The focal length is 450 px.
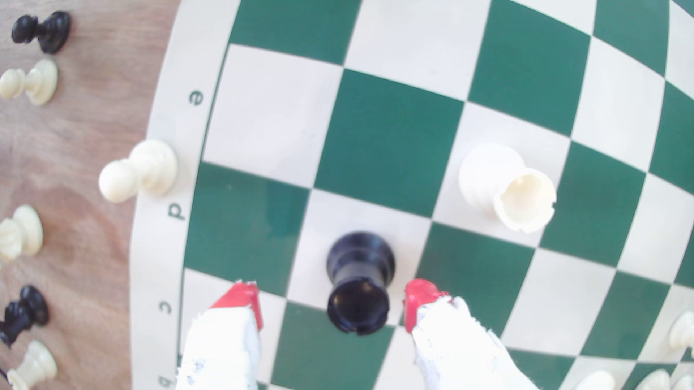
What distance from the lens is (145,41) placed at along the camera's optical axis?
12.1 centimetres

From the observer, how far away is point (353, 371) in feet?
0.48

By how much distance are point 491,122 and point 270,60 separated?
0.07 metres

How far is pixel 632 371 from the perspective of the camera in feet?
0.48

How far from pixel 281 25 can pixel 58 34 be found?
91 millimetres

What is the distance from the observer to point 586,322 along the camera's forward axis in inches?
5.59

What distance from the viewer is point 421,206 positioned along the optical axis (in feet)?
0.44

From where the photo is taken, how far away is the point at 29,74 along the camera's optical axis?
109 millimetres

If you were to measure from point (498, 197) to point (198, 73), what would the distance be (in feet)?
0.31

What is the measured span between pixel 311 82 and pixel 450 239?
6.3 centimetres

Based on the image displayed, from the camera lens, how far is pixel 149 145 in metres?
0.12

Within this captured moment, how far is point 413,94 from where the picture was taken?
0.13 meters

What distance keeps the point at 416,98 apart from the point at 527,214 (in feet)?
0.15

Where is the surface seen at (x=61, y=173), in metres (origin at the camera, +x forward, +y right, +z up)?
(0.131, -0.116, 0.012)

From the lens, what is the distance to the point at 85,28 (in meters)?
0.12

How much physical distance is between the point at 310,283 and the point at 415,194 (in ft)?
0.14

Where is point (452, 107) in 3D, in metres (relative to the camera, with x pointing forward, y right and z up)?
(0.126, 0.026, 0.029)

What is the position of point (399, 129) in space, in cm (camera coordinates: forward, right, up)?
(12.8, 1.0, 2.2)
